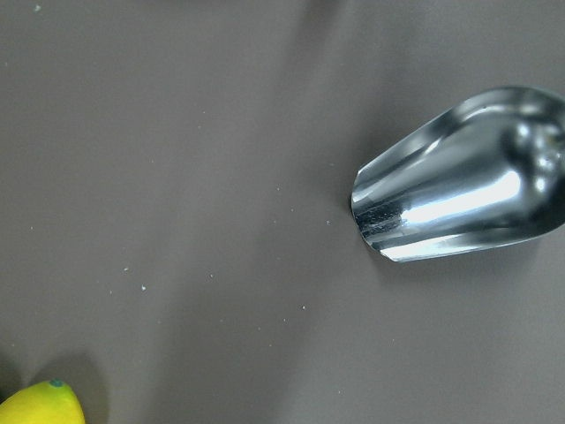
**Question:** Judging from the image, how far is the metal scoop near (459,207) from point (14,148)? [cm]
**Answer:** 33.8 cm

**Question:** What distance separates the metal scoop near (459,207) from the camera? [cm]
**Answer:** 27.3 cm

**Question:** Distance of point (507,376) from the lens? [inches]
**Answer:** 10.8 in

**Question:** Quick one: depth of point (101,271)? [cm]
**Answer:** 30.6 cm

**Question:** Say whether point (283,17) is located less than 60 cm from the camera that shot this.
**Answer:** yes

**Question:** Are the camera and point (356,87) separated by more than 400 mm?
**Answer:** no

